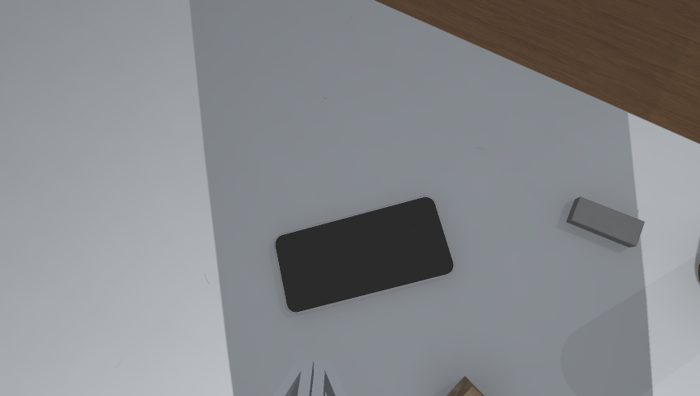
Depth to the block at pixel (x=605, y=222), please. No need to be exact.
about 30cm
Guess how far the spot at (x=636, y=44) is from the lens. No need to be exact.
about 129cm
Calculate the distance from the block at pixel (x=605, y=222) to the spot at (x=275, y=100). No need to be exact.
about 30cm
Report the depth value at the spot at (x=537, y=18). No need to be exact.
about 135cm
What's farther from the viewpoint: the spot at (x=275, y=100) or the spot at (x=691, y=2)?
the spot at (x=691, y=2)
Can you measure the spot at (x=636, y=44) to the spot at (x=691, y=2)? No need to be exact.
about 25cm
